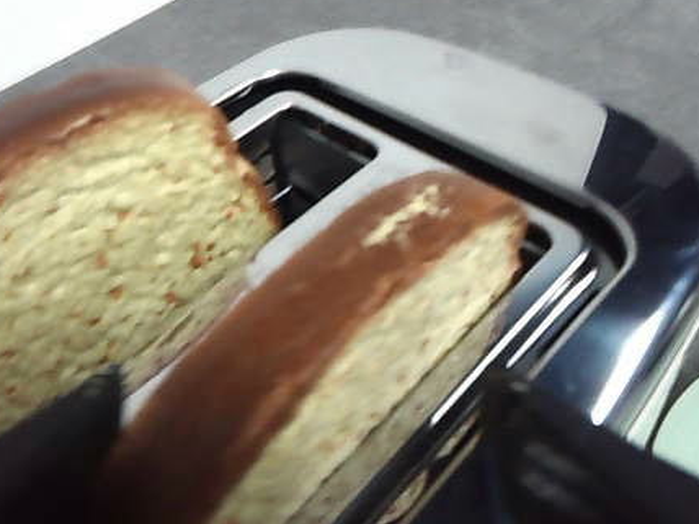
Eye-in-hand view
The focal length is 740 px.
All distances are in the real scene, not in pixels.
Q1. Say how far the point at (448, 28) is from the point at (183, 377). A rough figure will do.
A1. 52 centimeters

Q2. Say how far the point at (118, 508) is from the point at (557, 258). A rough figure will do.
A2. 12 centimeters

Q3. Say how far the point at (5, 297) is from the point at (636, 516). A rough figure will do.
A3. 13 centimeters

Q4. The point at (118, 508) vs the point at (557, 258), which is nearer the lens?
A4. the point at (118, 508)

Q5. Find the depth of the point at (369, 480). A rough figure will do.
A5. 14 centimeters

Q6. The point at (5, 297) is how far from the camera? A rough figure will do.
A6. 16 centimeters

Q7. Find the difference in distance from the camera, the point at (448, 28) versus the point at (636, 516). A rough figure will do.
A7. 49 centimeters

